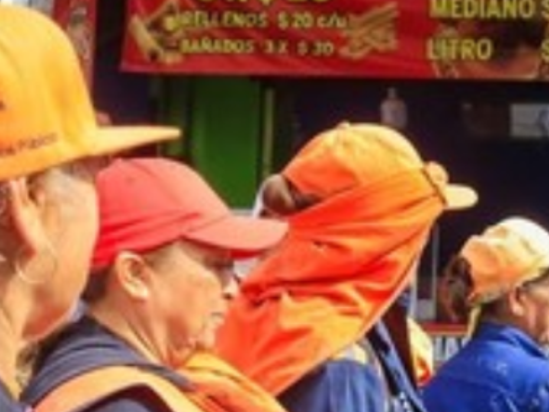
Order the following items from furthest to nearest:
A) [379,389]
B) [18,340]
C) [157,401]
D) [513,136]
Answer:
[513,136]
[379,389]
[157,401]
[18,340]

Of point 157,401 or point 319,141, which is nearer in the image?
point 157,401

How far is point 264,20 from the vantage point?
8615mm

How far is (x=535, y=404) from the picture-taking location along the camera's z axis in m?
4.00

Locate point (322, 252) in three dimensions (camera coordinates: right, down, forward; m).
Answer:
(0.11, 0.10, 3.28)

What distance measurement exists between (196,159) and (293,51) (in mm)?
1678

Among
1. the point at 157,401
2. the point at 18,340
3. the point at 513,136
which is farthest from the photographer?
the point at 513,136

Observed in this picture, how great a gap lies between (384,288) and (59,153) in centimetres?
166

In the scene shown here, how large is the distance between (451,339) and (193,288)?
6.15 metres

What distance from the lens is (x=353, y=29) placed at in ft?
27.9

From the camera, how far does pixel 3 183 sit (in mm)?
1645

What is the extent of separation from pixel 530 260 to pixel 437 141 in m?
6.27

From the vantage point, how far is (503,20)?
8197mm

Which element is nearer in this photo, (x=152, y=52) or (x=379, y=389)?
(x=379, y=389)

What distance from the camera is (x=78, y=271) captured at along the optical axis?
180 cm

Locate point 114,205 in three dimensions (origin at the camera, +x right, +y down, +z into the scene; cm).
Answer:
(-28, 0, 261)

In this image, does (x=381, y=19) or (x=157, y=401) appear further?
(x=381, y=19)

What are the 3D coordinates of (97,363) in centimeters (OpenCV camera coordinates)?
(-27, 24, 230)

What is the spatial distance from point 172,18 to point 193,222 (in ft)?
20.3

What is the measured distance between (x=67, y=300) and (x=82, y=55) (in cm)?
675

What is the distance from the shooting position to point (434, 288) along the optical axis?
31.3 ft

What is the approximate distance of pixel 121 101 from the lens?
1055 centimetres

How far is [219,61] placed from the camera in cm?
864
